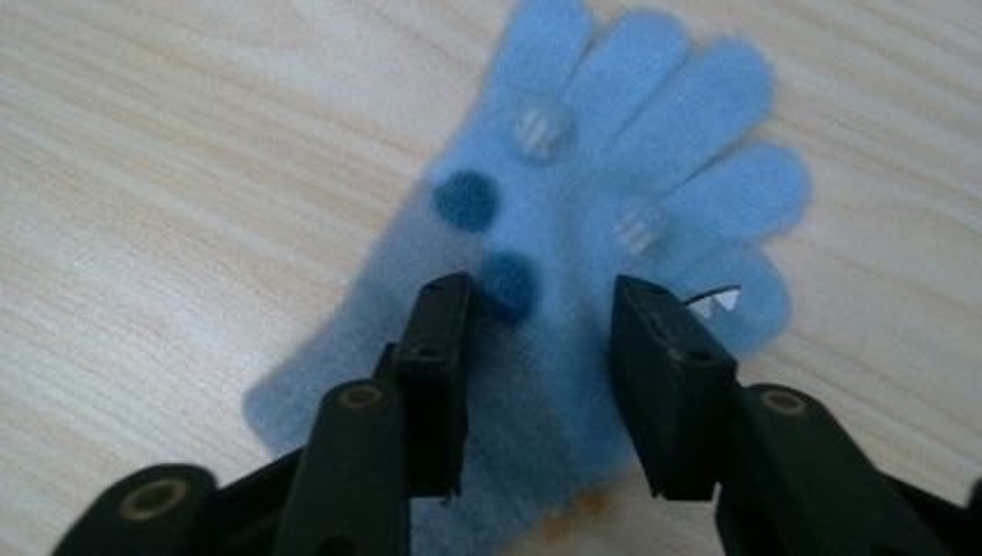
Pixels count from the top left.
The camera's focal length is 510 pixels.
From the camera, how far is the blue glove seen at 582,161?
112 mm
